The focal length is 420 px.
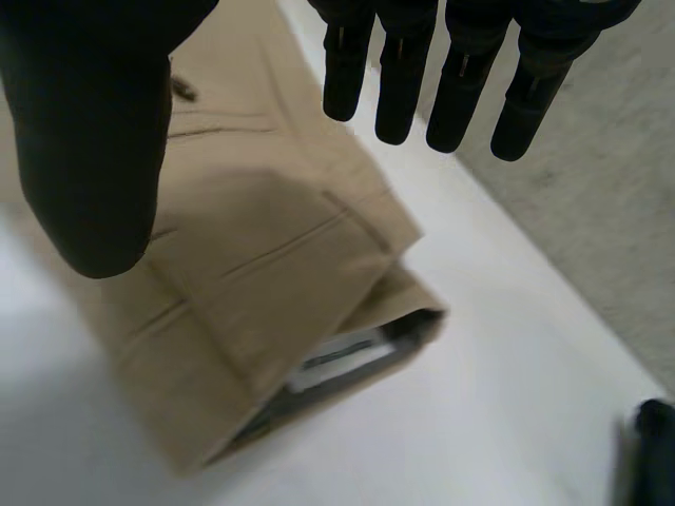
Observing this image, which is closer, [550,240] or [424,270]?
[424,270]

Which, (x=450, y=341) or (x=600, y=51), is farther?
(x=600, y=51)

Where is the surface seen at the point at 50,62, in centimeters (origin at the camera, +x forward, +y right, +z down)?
(6.1, -4.2, -2.8)

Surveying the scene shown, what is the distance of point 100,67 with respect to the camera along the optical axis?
62 millimetres

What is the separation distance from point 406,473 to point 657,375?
526mm

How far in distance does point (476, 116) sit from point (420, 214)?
12.68 inches

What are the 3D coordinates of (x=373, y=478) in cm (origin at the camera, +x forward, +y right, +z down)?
(16.6, 1.6, 9.2)

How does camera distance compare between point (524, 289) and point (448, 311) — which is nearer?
point (448, 311)

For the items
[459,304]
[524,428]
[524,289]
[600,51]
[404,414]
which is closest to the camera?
[404,414]

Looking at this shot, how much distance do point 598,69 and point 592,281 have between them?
10.92 inches

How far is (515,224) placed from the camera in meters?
0.608

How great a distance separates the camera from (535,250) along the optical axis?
0.585 meters

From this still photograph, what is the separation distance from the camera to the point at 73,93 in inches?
2.51

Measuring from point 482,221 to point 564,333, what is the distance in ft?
0.506

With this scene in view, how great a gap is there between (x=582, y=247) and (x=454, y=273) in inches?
12.84

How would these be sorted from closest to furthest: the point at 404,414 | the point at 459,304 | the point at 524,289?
the point at 404,414 < the point at 459,304 < the point at 524,289

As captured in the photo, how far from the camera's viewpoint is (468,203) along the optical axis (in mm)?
514

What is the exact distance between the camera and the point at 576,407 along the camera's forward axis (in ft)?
1.057

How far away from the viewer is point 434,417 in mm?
212

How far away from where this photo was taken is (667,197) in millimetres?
502

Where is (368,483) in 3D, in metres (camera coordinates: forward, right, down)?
(0.163, 0.014, 0.093)

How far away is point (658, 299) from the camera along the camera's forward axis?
0.520 meters

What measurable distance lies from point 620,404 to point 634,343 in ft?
0.653
